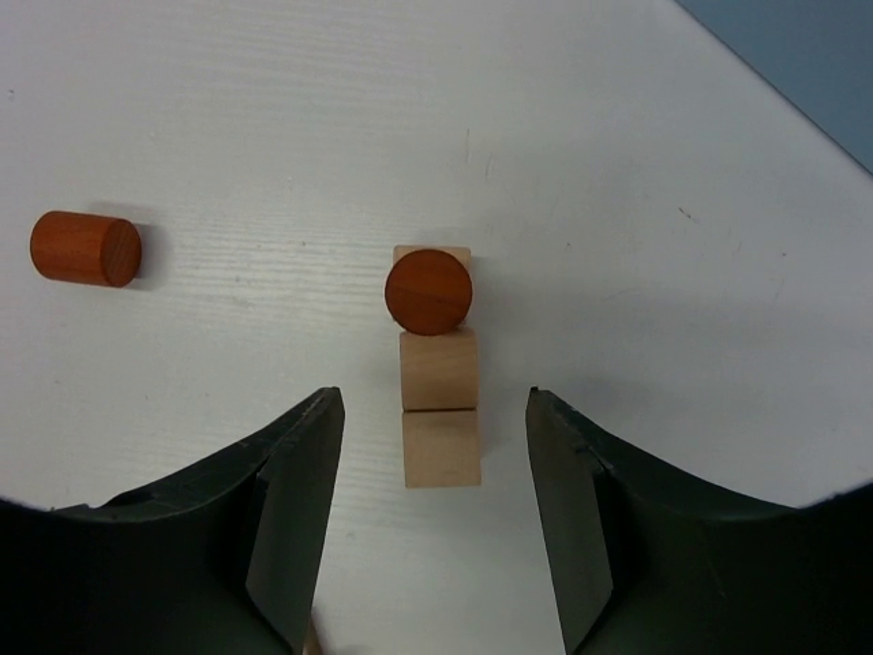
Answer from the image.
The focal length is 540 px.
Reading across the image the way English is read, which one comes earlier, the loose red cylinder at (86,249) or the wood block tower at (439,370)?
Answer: The loose red cylinder
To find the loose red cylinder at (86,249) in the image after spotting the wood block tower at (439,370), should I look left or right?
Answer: Left
